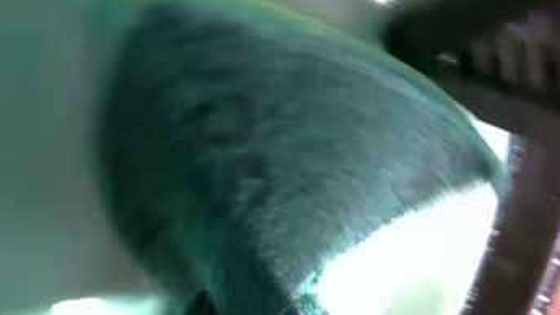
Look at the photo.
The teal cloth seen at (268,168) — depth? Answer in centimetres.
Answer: Around 10.3 centimetres
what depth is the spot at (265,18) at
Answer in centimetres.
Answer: Around 10.1 centimetres
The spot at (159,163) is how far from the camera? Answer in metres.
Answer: Around 0.098 metres
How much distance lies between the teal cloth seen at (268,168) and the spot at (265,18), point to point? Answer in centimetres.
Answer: Around 2.9 centimetres
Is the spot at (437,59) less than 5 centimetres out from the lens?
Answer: No
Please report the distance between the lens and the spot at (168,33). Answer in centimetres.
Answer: Around 9.5 centimetres
